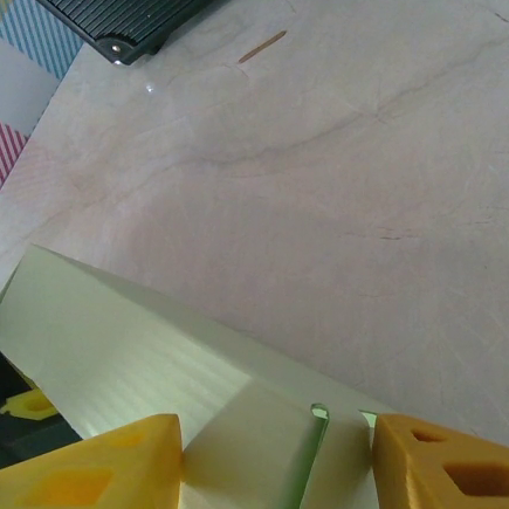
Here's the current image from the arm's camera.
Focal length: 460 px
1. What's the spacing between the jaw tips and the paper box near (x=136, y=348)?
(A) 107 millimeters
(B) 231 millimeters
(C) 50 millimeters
(C)
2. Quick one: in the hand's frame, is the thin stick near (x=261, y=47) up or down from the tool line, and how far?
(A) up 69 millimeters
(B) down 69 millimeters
(A)
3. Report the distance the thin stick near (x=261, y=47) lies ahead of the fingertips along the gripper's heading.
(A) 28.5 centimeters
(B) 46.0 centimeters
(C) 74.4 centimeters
(A)
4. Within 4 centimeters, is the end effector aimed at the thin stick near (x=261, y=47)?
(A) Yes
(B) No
(B)
